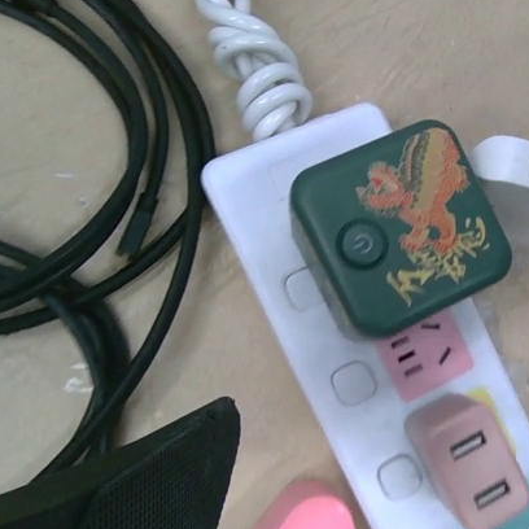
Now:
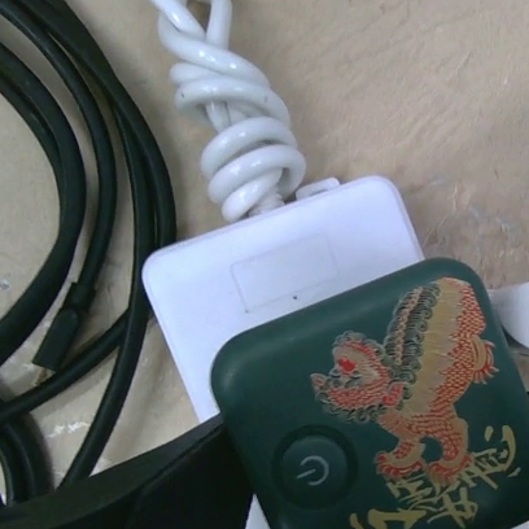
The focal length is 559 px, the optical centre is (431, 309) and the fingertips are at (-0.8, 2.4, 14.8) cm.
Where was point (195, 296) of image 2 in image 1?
[243, 189]
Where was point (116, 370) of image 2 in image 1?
[181, 254]
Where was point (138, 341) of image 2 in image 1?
[195, 232]
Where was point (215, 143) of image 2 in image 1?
[248, 83]
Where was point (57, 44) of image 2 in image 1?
[118, 16]
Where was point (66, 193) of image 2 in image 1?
[134, 124]
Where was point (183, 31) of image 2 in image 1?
[216, 4]
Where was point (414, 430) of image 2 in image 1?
[422, 221]
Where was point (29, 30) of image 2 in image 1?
[96, 6]
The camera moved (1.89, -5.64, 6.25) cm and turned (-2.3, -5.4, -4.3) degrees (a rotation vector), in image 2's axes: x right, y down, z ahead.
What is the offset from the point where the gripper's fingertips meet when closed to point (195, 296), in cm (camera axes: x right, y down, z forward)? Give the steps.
Match in image 1: (243, 189)
Lens distortion: small
Corrected for the turn = (243, 189) rotated by (2.3, 5.4, 4.3) degrees = (309, 157)
Disparity in y = 157 - 296 = -139 px
Pixels from centre = 157 - 309 = -152 px
Depth = (focal length · move down - pixels from centre · move ahead) / disparity = (559 · (-5.64) - (-152) · 6.25) / (-139) = (-3152.76 - (-950)) / (-139) = -2202.76 / (-139) = 15.8 cm
Right of the camera = (x - centre x) · depth / focal length = (195 - 431) · 15.8 / 559 = -6.7 cm
Down from the camera = (y - centre y) · depth / focal length = (296 - 309) · 15.8 / 559 = -0.4 cm
Offset = (right, down, depth) - fingertips = (-6.7, -0.4, 15.8) - (-0.8, 2.4, 14.8) = (-5.9, -2.8, 1.0) cm
Between the fingers? no
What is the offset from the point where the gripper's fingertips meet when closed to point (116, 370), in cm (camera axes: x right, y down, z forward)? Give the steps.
Match in image 1: (181, 254)
Lens distortion: small
Corrected for the turn = (181, 254) rotated by (2.3, 5.4, 4.3) degrees = (246, 218)
Disparity in y = 218 - 370 = -152 px
Pixels from centre = 218 - 309 = -91 px
Depth = (focal length · move down - pixels from centre · move ahead) / disparity = (559 · (-5.64) - (-91) · 6.25) / (-152) = (-3152.76 - (-568.75)) / (-152) = -2584.01 / (-152) = 17.0 cm
Right of the camera = (x - centre x) · depth / focal length = (116 - 431) · 17.0 / 559 = -9.6 cm
Down from the camera = (y - centre y) · depth / focal length = (370 - 309) · 17.0 / 559 = 1.9 cm
Offset = (right, down, depth) - fingertips = (-9.6, 1.9, 17.0) - (-0.8, 2.4, 14.8) = (-8.8, -0.5, 2.2) cm
Between the fingers? no
